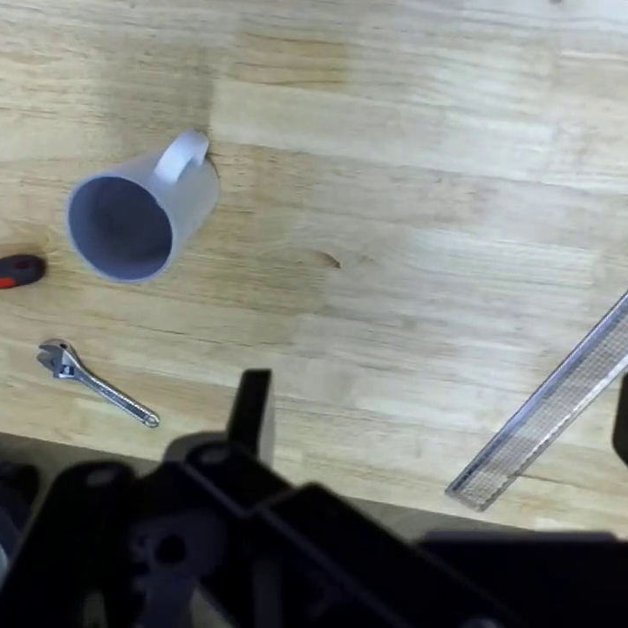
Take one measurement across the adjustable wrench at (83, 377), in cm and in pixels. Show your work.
Actual size ~ 12.7 cm
Edges: (41, 343), (134, 419)
Size in the image = sqrt((134 - 41)**2 + (419 - 343)**2) = 120 px
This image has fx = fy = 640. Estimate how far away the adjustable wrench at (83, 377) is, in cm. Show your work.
Depth = focal length * actual size / size in the image = 640 * 12.7 / 120 = 67.7 cm
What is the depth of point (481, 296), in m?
0.574
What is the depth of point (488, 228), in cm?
54.5
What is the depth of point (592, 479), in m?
0.645
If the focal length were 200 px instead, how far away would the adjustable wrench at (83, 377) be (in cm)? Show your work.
Depth = focal length * actual size / size in the image = 200 * 12.7 / 120 = 21.2 cm
